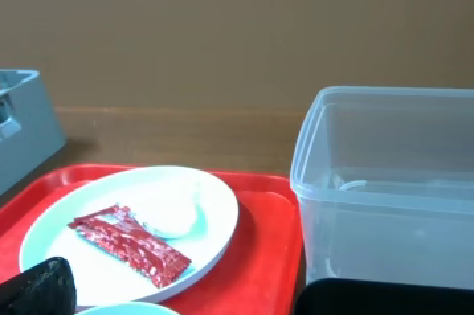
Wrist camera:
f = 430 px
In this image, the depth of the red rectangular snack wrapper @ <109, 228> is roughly 15 in.
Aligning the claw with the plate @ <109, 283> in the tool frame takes 5 in left and 7 in down.
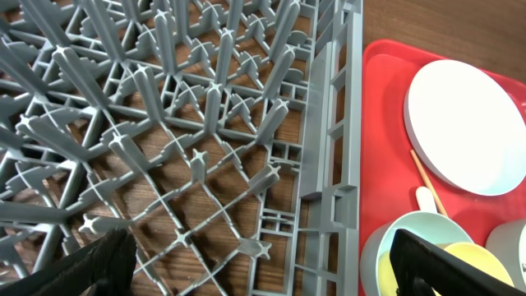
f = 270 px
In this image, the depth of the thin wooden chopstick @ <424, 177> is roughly 12 in.
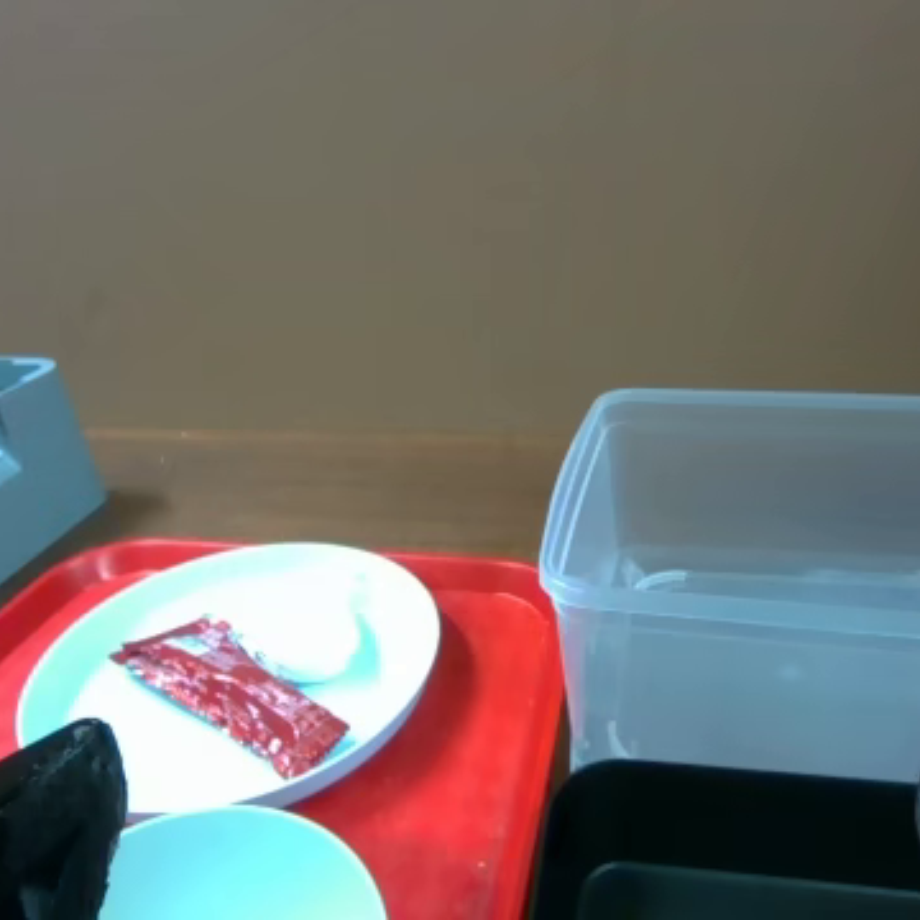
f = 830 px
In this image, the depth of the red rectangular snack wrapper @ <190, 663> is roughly 15 in.
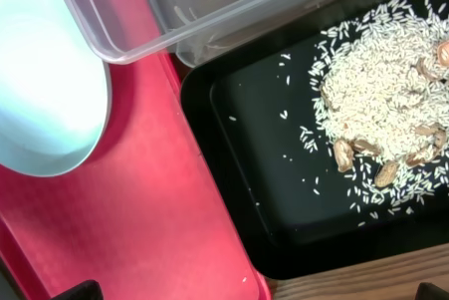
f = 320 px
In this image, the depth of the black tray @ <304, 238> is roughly 12 in.
